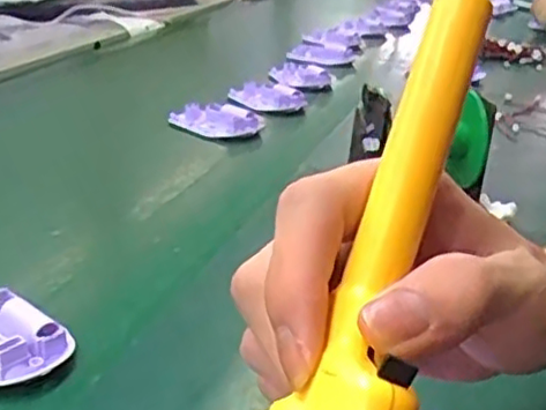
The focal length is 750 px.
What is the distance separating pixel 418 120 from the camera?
7.97 inches

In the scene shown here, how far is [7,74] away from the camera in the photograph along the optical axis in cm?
83.4

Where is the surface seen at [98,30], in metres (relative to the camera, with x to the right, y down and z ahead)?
(-0.241, -0.241, 1.037)

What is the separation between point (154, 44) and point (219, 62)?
25.3 cm

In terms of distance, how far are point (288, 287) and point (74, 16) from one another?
0.977 m

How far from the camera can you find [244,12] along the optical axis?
1446 millimetres

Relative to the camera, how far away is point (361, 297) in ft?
0.627

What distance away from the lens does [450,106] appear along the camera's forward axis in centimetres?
20.1

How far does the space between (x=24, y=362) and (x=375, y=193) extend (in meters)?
0.220

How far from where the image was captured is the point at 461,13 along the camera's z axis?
8.05 inches

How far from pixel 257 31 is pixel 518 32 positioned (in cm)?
49.7

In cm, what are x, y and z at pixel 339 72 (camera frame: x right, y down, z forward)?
(8.5, -16.8, 96.0)

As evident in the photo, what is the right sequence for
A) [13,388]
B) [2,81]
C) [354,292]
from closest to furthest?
[354,292] < [13,388] < [2,81]

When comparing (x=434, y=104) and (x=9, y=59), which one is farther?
(x=9, y=59)

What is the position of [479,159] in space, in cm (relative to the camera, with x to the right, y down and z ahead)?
(13.9, -3.0, 51.3)

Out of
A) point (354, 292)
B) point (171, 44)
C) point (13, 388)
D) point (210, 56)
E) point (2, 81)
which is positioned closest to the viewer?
point (354, 292)

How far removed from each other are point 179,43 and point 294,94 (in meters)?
0.450

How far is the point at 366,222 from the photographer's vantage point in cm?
19.9

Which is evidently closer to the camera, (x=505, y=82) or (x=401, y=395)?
(x=401, y=395)

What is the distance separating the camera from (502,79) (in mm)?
987

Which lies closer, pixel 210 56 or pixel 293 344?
pixel 293 344

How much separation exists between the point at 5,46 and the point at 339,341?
86.1cm

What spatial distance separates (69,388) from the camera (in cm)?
34.6
